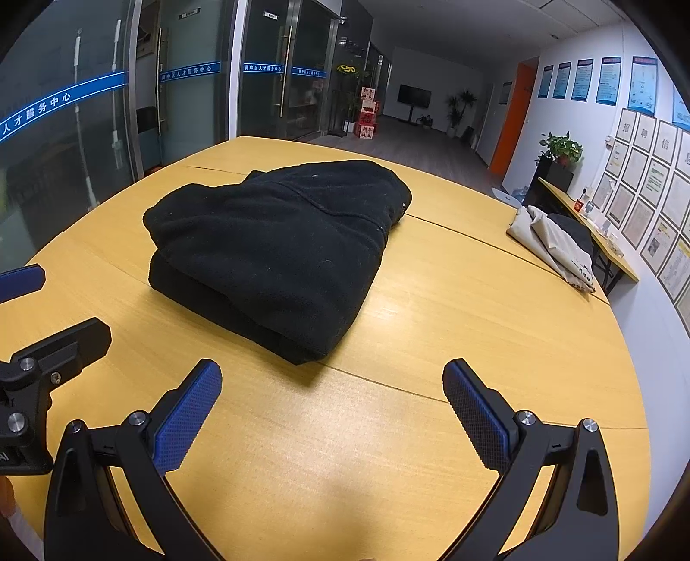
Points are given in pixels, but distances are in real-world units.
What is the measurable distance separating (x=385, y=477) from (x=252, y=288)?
169mm

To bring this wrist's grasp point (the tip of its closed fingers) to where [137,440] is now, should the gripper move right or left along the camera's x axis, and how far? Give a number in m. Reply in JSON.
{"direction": "left", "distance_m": 0.055}

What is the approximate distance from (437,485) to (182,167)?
2.202 ft

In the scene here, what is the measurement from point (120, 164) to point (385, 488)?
1913 mm

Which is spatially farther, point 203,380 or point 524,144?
point 524,144

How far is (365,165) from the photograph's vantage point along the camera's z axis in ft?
1.26

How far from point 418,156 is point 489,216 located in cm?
369.5

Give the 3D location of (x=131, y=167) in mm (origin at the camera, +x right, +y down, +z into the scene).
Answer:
(-1274, -754, 1224)

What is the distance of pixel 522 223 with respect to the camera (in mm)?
466

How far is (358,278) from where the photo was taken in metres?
0.24

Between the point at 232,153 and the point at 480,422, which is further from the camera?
the point at 232,153

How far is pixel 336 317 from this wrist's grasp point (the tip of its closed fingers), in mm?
77

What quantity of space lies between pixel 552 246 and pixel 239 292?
56.6cm

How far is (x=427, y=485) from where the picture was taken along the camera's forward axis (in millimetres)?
141

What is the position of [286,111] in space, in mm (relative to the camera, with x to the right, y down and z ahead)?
(-530, -2060, 2652)

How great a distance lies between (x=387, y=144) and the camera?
3733mm

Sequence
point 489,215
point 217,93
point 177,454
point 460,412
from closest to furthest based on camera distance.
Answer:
1. point 177,454
2. point 460,412
3. point 489,215
4. point 217,93

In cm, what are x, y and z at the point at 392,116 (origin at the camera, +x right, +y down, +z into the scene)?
(148.5, -409.9, 540.1)

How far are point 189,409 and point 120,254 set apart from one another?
1.018ft

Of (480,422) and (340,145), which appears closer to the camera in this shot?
(480,422)

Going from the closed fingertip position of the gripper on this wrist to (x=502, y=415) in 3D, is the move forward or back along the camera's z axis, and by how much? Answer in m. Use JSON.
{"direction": "back", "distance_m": 0.066}

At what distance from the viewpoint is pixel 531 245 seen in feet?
1.35

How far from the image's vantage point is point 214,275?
20.1 cm

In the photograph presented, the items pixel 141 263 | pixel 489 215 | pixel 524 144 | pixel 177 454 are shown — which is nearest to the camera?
pixel 177 454

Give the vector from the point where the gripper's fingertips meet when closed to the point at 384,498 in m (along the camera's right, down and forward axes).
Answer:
(0.035, 0.106, 0.006)

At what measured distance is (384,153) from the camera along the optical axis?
10.800ft

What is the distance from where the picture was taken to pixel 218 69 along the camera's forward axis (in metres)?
1.50
